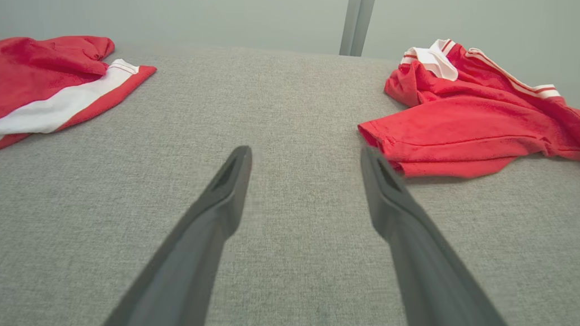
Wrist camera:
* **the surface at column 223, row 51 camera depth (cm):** 41.5
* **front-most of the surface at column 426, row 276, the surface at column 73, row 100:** surface at column 426, row 276
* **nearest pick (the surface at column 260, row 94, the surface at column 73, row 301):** surface at column 73, row 301
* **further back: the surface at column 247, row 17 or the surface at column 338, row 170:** surface at column 247, row 17
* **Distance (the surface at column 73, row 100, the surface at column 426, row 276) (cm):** 32.6
